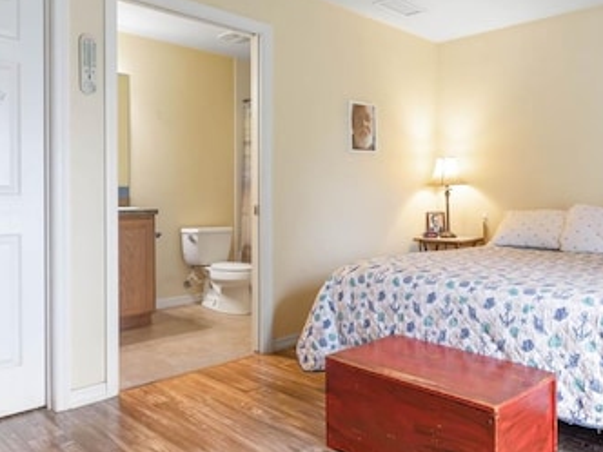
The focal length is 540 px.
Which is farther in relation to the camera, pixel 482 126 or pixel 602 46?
pixel 482 126

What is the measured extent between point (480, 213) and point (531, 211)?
2.20 feet

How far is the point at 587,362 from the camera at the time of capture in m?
1.95

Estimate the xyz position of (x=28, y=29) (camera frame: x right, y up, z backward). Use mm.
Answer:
(-1256, 915, -2577)

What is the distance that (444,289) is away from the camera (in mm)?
2426

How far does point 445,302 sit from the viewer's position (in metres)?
2.40

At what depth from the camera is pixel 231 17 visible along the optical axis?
326cm

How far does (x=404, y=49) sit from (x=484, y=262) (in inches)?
88.0

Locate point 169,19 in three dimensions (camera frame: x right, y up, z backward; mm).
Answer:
(-1011, 1620, -4239)

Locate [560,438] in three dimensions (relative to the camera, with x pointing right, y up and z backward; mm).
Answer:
(1106, -900, -2260)

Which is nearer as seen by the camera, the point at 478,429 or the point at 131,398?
the point at 478,429

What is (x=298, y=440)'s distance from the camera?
7.54 feet

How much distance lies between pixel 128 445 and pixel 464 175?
3374 millimetres

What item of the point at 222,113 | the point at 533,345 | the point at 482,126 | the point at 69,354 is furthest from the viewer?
the point at 222,113

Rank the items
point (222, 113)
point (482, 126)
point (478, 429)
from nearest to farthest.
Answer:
point (478, 429) < point (482, 126) < point (222, 113)

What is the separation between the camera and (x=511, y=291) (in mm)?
2221

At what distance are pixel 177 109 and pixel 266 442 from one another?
358 centimetres

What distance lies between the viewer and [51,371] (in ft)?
8.91

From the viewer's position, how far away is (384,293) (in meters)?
2.68

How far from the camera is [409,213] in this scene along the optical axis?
4.59 m

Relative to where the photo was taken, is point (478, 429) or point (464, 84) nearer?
point (478, 429)

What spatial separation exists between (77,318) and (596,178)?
137 inches

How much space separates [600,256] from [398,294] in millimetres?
1448
